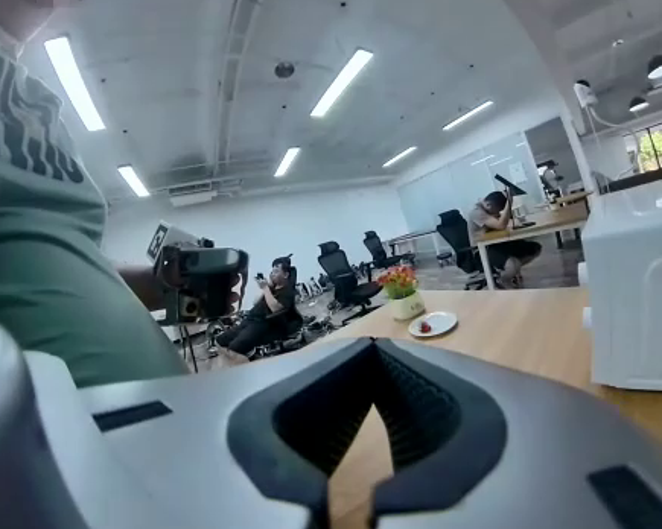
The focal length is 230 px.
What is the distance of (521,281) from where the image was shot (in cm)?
205.8

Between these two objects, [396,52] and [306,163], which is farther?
[306,163]

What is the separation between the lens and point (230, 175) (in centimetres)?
458.1

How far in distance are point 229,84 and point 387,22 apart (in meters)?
2.14

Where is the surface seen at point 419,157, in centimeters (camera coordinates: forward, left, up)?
(561.5, -240.4, 298.3)

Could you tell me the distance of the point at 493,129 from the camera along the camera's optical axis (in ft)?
12.24

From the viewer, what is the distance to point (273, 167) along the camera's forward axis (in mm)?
5089

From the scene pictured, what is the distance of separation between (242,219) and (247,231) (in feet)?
1.00

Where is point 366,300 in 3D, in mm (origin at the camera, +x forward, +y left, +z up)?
(2797, -418, -442)

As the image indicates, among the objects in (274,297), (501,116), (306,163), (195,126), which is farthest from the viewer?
(306,163)

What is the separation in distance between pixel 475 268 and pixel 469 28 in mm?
3464

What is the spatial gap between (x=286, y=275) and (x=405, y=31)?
347.5 cm

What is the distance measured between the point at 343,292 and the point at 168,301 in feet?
8.21

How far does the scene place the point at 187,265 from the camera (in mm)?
305

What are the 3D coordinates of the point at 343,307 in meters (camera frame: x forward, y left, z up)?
(3.846, -0.192, -0.723)

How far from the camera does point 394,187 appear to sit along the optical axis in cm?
664.3

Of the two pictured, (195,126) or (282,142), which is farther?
(282,142)

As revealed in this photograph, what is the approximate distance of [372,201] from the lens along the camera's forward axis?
6.50 m

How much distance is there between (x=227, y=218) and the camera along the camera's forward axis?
5.09 m

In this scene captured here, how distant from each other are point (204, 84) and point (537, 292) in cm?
357.1

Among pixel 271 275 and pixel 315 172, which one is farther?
pixel 315 172

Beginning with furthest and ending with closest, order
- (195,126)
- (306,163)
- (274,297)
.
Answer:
(306,163) > (195,126) > (274,297)

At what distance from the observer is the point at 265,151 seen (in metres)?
4.83
